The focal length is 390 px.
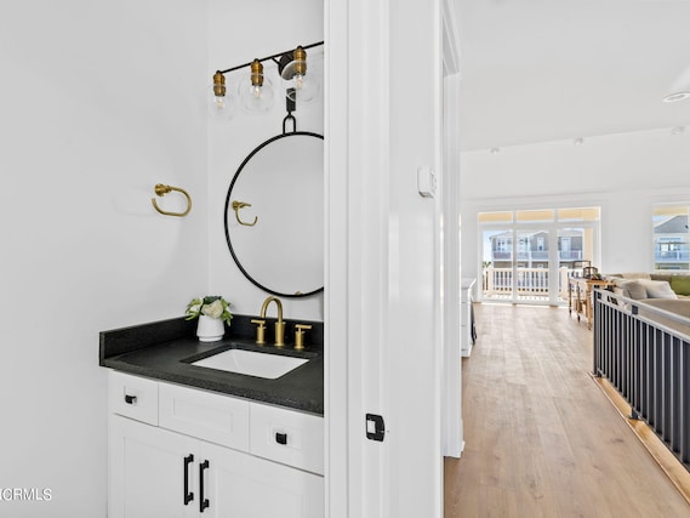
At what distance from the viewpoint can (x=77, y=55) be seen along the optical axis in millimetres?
1344

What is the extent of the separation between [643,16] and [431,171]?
2123 mm

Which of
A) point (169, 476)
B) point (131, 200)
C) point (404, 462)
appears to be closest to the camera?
point (404, 462)

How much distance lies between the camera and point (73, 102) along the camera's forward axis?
134cm

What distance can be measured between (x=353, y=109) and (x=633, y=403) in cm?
327

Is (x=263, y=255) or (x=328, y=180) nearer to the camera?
(x=328, y=180)

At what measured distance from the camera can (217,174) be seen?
1.89m

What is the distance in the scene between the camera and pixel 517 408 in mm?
3028

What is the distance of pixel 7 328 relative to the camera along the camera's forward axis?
117 centimetres

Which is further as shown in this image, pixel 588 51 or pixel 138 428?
pixel 588 51

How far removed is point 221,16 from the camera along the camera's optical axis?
1874mm

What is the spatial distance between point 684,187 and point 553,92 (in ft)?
20.0

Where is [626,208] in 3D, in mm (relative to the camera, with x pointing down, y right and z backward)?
(-1002, 5511, -7815)

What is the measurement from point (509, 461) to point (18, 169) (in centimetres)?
269

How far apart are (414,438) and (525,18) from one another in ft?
7.62

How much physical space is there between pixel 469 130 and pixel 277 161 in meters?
3.29

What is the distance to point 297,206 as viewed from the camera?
5.69 ft

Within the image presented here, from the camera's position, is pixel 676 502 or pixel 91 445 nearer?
pixel 91 445

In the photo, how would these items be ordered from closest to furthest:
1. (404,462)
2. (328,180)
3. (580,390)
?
(328,180) → (404,462) → (580,390)

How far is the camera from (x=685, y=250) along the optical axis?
7605mm

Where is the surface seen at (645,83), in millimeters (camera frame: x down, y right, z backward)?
(-1395, 2378, -3160)

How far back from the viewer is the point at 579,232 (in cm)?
840

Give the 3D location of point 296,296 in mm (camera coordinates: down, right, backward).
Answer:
(166, -217, -1710)
